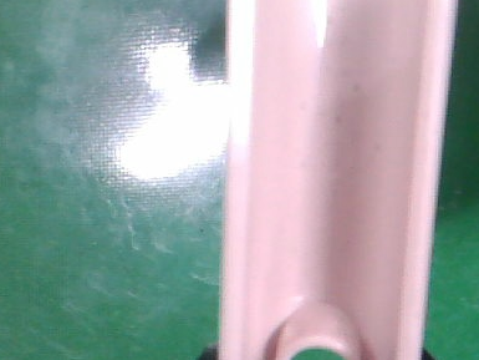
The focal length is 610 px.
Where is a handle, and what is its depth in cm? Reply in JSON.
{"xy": [327, 196], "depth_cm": 11.6}
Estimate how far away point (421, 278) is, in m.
0.099
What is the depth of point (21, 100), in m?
0.167
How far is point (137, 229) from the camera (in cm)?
18.4
